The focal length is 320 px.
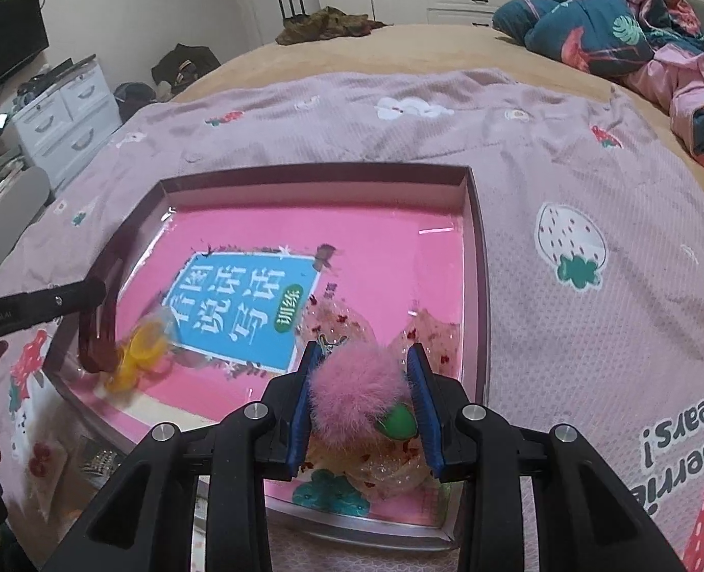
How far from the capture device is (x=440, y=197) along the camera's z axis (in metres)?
0.226

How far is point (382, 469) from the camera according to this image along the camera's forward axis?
10.4cm

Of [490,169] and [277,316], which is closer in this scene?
[277,316]

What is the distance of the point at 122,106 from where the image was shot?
1.089 m

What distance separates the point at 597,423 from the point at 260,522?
6.49 inches

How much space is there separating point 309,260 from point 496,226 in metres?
0.136

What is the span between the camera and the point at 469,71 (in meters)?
0.363

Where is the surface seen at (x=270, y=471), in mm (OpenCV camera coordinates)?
(-21, 47, 68)

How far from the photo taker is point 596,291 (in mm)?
158

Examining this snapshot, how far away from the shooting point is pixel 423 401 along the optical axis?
8.7 centimetres

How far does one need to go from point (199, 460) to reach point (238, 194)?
0.821 ft

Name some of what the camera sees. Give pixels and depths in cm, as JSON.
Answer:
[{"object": "pink fluffy pompom", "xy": [354, 395], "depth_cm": 9.3}]

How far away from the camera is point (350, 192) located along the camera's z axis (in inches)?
9.58

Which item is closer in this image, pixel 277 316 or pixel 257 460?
pixel 257 460

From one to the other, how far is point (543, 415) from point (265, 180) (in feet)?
0.873

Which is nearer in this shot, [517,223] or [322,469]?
[322,469]

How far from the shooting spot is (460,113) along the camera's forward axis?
0.324 metres

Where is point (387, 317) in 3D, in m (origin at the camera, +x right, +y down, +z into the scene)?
(0.021, 0.019, 0.184)
